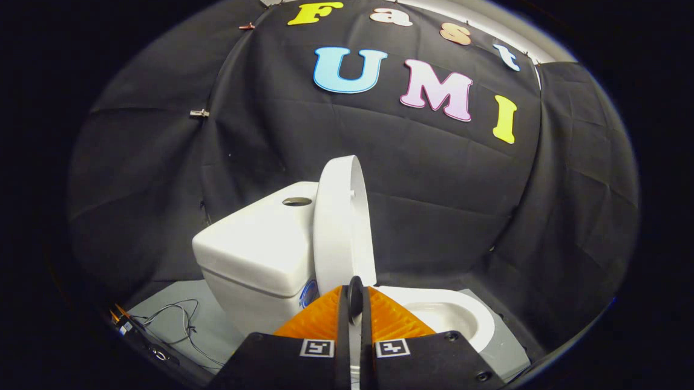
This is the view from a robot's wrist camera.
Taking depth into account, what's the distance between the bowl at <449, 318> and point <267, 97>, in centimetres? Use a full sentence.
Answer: A straight line from the bowl at <449, 318> to point <267, 97> would be 130 centimetres long.
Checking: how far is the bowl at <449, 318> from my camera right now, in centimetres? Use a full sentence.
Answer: Looking through the camera, the bowl at <449, 318> is about 49 centimetres away.
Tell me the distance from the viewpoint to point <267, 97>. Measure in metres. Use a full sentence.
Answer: Point <267, 97> lies at roughly 0.75 metres from the camera.
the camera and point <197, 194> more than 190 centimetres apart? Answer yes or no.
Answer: no
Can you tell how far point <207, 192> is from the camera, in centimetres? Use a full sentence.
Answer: The camera is separated from point <207, 192> by 82 centimetres.
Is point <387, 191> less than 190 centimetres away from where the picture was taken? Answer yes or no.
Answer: yes
